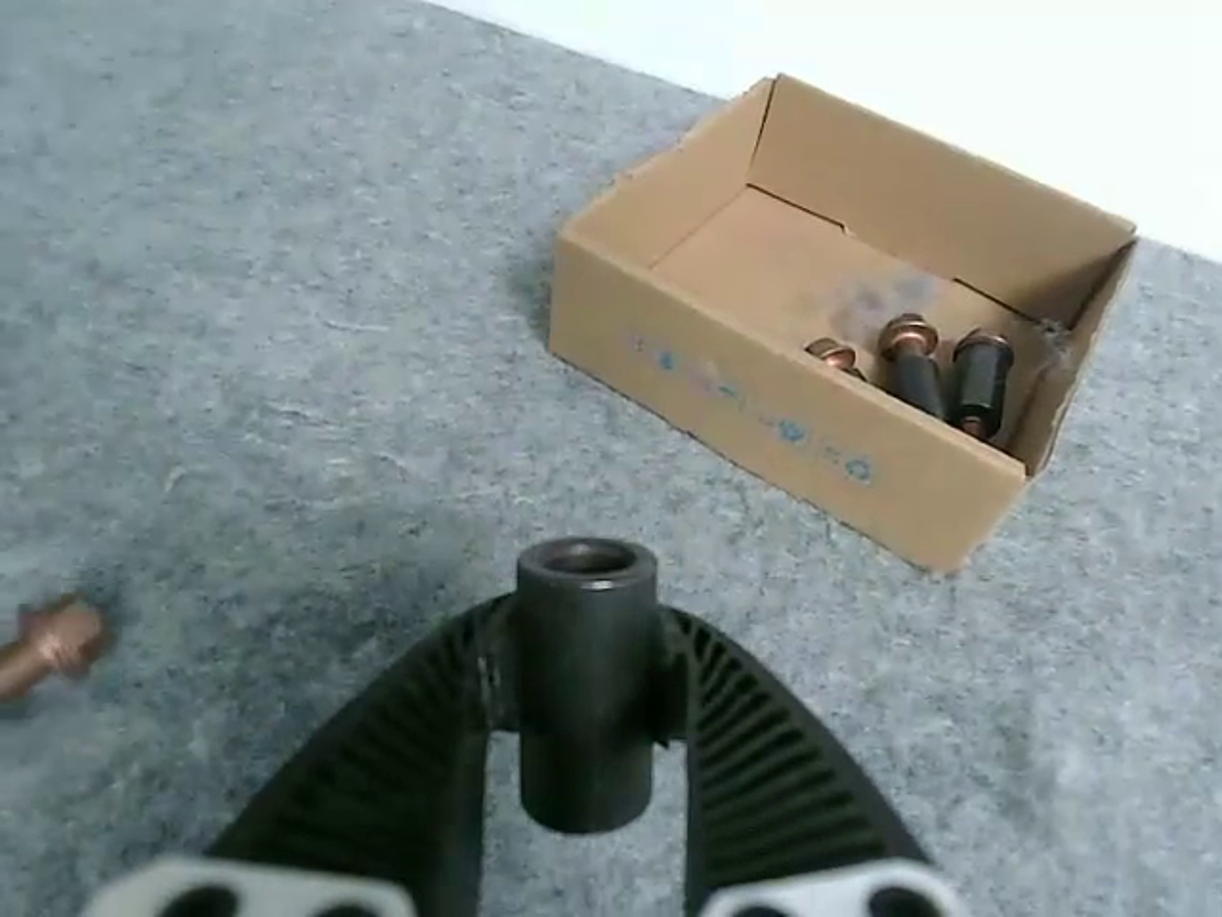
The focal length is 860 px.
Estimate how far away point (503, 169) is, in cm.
37.0
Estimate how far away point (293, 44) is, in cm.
41.2
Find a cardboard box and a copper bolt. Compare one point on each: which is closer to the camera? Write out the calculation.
Cardboard box: pixel (804, 218), depth ≈ 37.6 cm
Copper bolt: pixel (62, 640), depth ≈ 18.3 cm
Compare the depths: 18.3 < 37.6
Answer: copper bolt
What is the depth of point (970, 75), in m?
0.40
